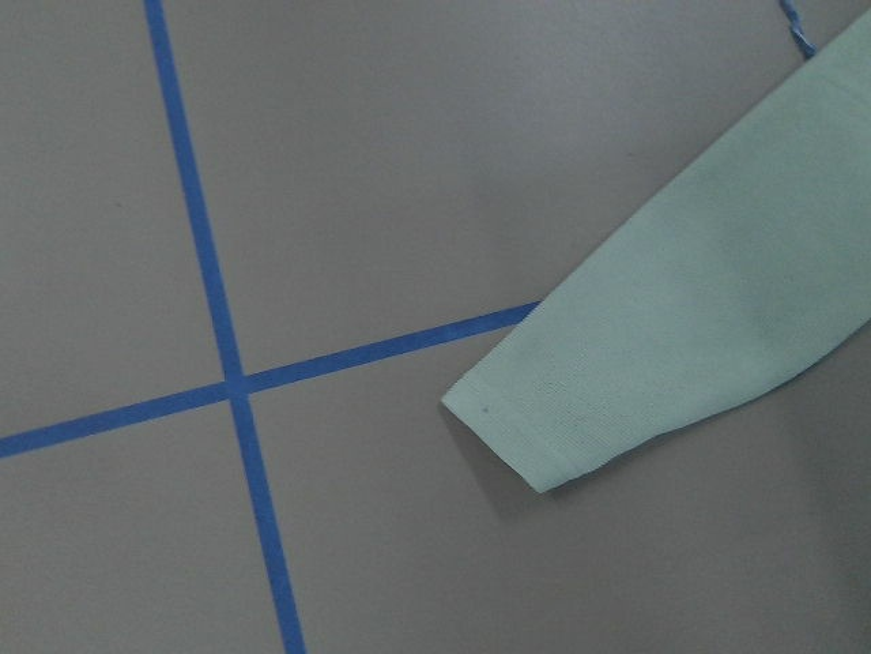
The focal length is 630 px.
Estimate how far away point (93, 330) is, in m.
0.327
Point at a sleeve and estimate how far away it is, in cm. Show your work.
Pixel: (727, 286)
Edges: (651, 201), (800, 370)
Size in pixels = sqrt((800 - 651)**2 + (370 - 201)**2) = 225 px
Real size ~ 13.4 cm
Distance from the camera = focal length * real size / size in pixels = 630 * 13.4 / 225 = 37.5 cm
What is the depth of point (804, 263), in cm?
38.9
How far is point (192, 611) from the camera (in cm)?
31.3
